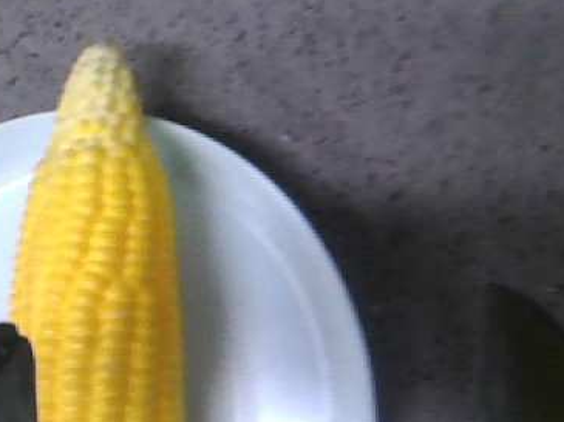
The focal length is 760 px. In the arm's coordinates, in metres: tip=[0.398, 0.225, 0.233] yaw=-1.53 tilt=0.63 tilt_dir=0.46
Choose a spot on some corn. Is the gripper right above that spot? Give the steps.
Corn: at (98, 309)
Going straight down, the gripper lands at: (364, 352)
Offset right in the image ~ -0.059 m
Offset up in the image ~ 0.011 m
Image right, in the arm's axes = (cos(yaw), sin(yaw)) = (cos(-1.53), sin(-1.53)) = (0.041, -0.999)
Image up, in the arm's axes = (-sin(yaw), cos(yaw)) = (0.999, 0.041)
Move = offset right * image right + offset up * image up = -0.059 * (0.041, -0.999) + 0.011 * (0.999, 0.041) = (0.009, 0.059) m
New position = tip + move = (0.398, 0.225) + (0.009, 0.059) = (0.407, 0.284) m
Distance to move = sqrt(0.009**2 + 0.059**2) = 0.060 m
Lined up (within 0.02 m)? 0.060 >= 0.02, so no
